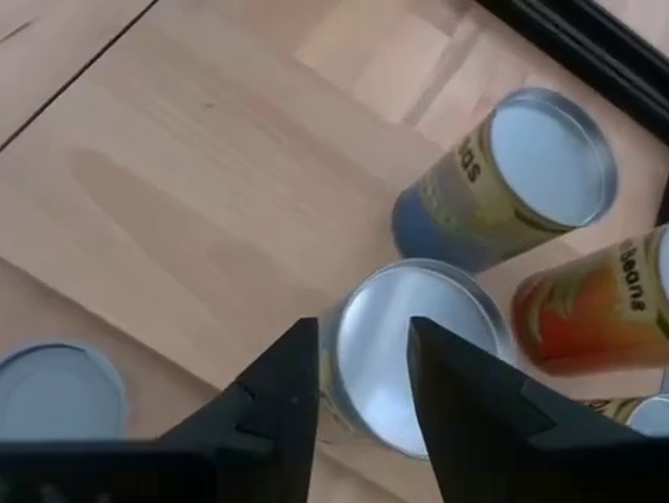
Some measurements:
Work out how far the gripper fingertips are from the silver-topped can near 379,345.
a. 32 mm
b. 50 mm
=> b. 50 mm
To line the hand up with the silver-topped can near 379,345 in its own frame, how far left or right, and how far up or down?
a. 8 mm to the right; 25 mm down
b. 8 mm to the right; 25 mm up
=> a. 8 mm to the right; 25 mm down
